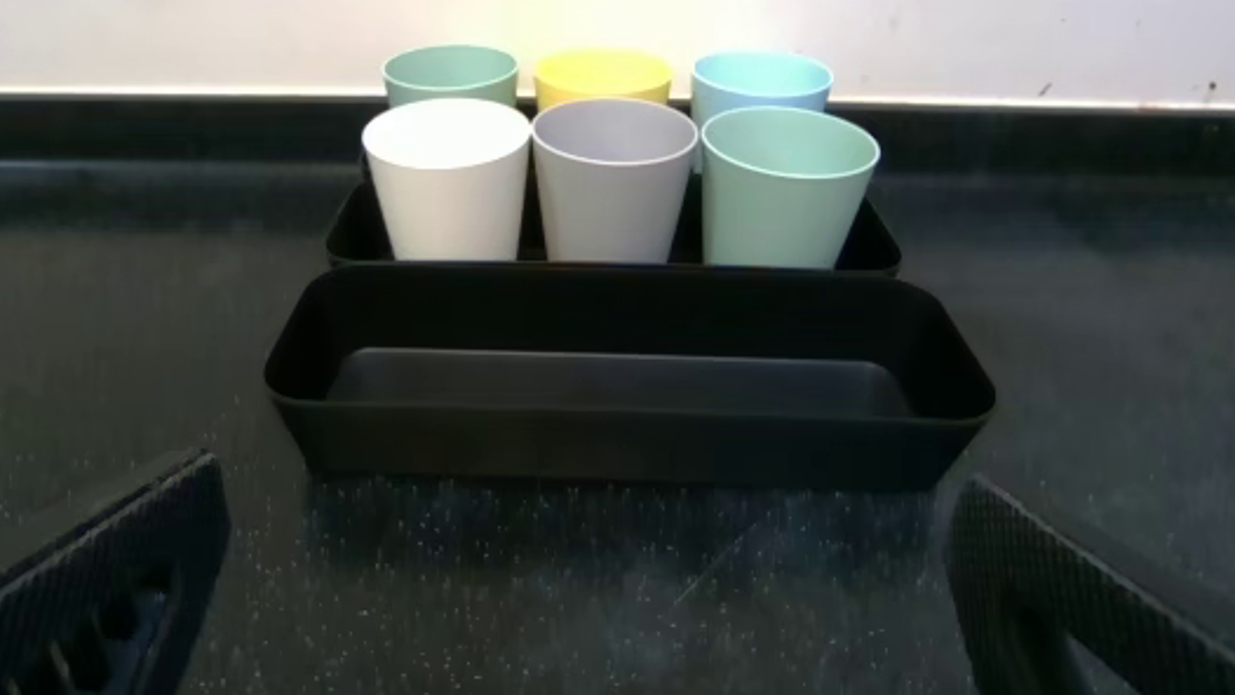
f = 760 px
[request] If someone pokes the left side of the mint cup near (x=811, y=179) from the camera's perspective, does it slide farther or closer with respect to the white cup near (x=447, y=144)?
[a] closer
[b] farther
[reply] b
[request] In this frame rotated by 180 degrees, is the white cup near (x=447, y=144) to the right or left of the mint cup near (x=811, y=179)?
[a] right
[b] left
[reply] a
